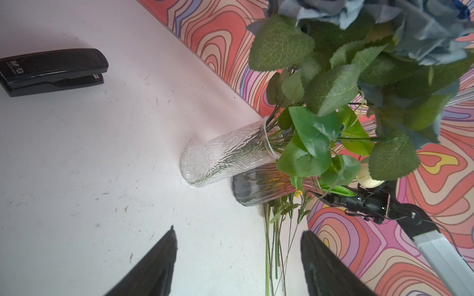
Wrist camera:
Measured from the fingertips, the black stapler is 276 millimetres away.
